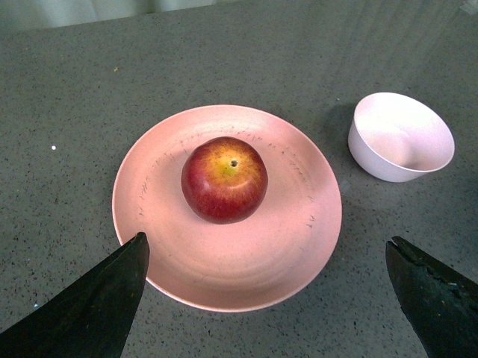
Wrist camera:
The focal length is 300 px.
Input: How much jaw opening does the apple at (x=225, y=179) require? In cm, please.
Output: 7.5 cm
